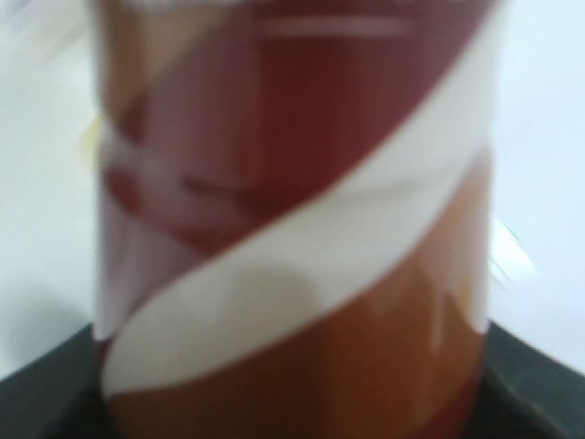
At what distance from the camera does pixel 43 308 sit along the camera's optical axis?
19.8 centimetres

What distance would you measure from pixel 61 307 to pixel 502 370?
19.1 centimetres

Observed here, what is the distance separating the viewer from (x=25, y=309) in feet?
0.629

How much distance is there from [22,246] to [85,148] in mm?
68

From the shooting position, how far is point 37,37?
23.8cm

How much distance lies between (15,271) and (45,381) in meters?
0.146

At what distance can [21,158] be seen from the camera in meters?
0.211

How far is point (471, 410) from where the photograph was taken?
0.069 m

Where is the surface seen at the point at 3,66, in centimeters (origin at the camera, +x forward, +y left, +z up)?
(21.6, 13.9, 7.3)

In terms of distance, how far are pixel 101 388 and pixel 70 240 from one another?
170 mm

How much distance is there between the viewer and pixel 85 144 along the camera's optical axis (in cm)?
24.5

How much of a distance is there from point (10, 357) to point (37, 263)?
41mm

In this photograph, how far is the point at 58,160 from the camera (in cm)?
22.7

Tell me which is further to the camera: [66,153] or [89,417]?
[66,153]

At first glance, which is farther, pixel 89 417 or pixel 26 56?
pixel 26 56

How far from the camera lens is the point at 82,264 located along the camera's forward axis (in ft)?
0.723

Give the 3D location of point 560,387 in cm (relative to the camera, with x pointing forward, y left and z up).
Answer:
(6.7, -3.9, -2.4)

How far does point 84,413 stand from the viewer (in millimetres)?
62

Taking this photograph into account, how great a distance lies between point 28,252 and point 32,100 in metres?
0.079

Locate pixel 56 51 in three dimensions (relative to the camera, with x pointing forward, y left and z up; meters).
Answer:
(0.245, 0.129, 0.091)
